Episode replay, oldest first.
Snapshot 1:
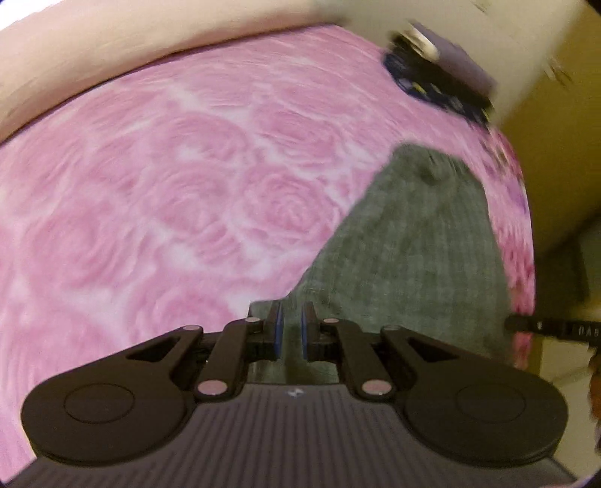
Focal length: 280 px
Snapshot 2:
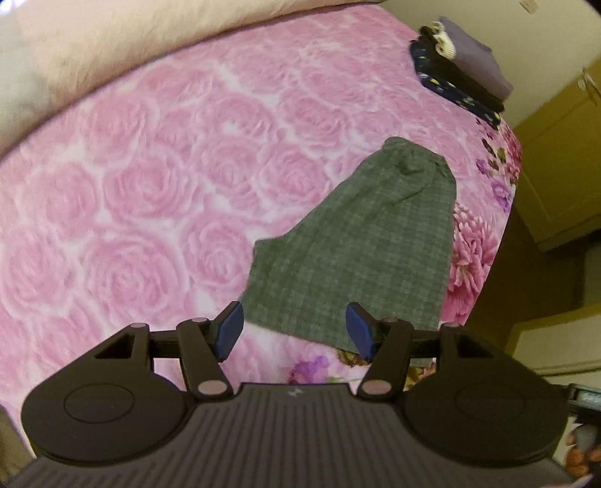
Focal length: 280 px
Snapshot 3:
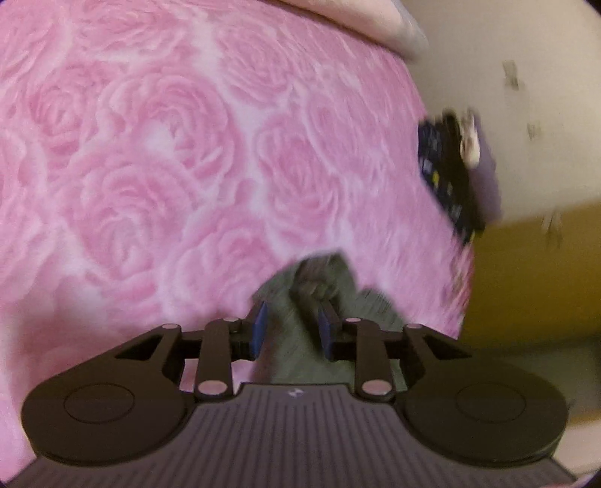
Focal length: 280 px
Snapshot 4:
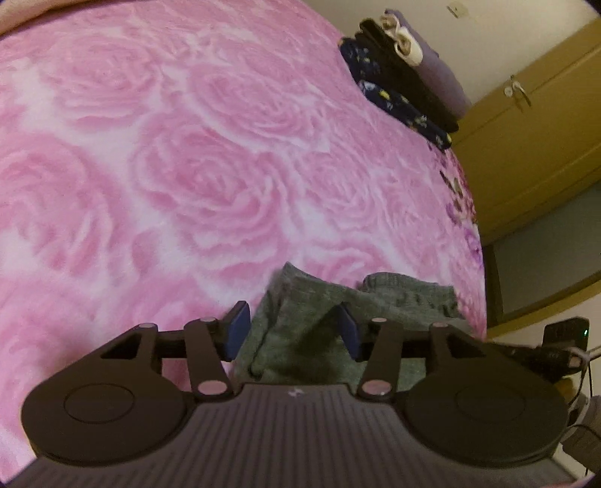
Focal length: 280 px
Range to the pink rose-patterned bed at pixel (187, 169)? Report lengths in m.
0.185 meters
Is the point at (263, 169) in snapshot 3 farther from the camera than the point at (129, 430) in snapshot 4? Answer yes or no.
yes
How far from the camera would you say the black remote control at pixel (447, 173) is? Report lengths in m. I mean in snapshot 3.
0.567 meters
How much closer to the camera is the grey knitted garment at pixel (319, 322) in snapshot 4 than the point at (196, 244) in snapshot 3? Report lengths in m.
0.035 meters
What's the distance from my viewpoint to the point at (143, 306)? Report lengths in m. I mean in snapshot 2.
0.287 meters
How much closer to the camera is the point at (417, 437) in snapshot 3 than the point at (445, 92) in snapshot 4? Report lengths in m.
0.437 meters
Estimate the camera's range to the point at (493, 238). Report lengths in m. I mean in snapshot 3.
1.358 meters
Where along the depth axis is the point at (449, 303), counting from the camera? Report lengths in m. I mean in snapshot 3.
0.560 meters
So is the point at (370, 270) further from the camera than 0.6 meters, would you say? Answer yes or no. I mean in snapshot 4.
no
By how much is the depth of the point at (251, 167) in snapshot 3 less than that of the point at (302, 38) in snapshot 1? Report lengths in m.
0.397 meters
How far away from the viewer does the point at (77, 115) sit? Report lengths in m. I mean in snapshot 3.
0.139 meters
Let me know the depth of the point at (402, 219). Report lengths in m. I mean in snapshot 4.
0.332 meters
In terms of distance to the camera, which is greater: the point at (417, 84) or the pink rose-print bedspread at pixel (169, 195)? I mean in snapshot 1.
the point at (417, 84)
